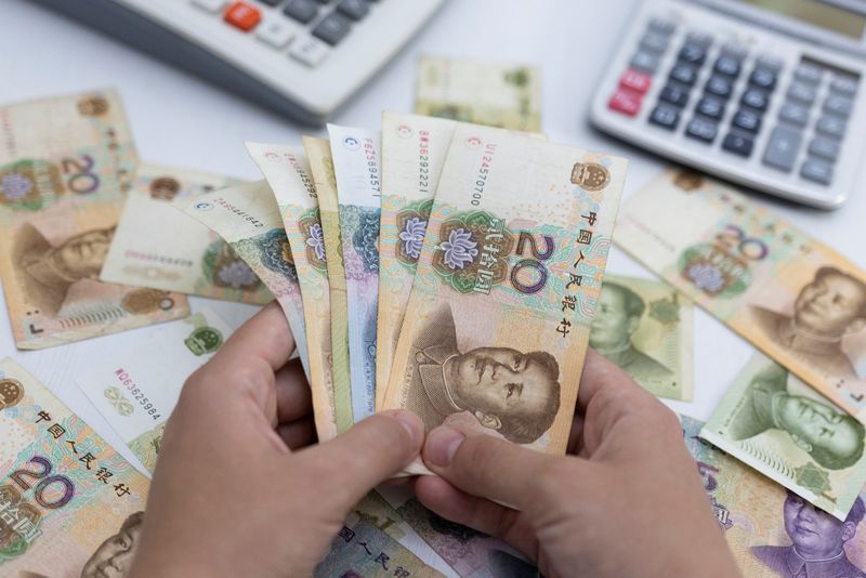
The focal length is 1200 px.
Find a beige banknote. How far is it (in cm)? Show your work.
Position in the image: (507, 287)
Edges: (422, 469), (539, 141)
Size in pixels = sqrt((539 - 422)^2 + (469 - 141)^2) = 348 px
True size ≈ 14.0 cm
Distance from the camera = focal length * true size / size in pixels = 1200 * 14.0 / 348 = 48.3 cm
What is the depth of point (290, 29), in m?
0.571
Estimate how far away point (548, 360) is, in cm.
47.2
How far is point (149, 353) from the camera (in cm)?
50.1
